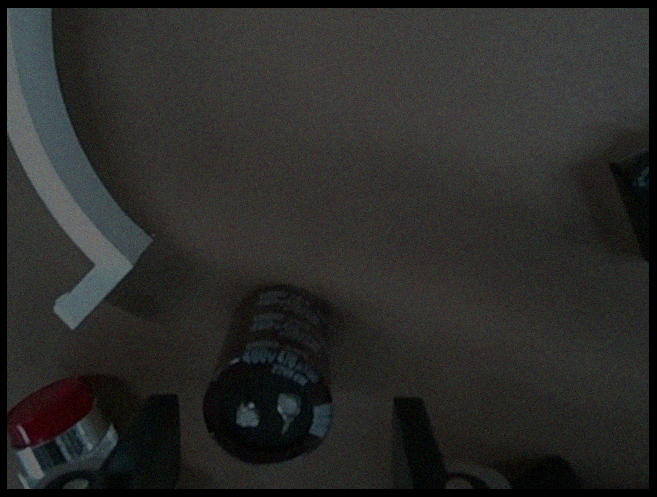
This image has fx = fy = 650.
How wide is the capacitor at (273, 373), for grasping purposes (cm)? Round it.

3

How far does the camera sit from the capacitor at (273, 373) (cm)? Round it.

15

